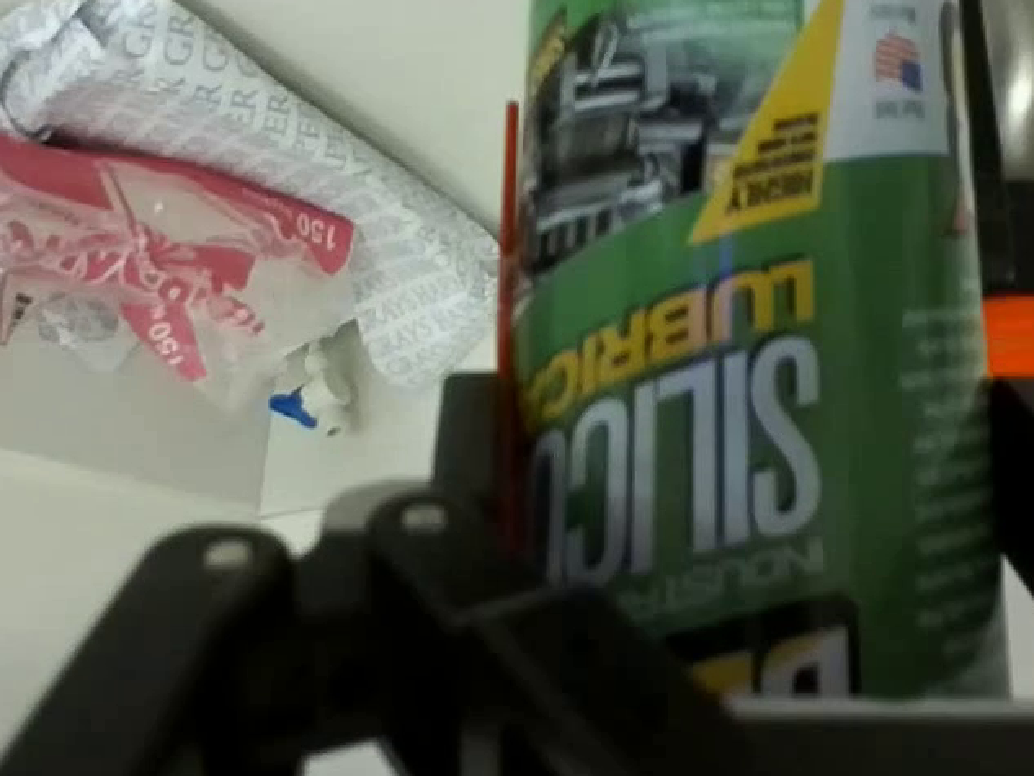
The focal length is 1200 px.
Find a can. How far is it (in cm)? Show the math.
Pixel: (745, 205)
Opposite edges: (520, 255), (971, 224)
Span in the image = sqrt((971 - 520)^2 + (255 - 224)^2) = 452 px
Actual span ≈ 5.8 cm
Distance from the camera = focal length * actual span / span in the image = 1200 * 5.8 / 452 = 15.4 cm
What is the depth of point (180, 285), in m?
0.579
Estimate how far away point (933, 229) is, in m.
0.147
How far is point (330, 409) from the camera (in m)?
0.760
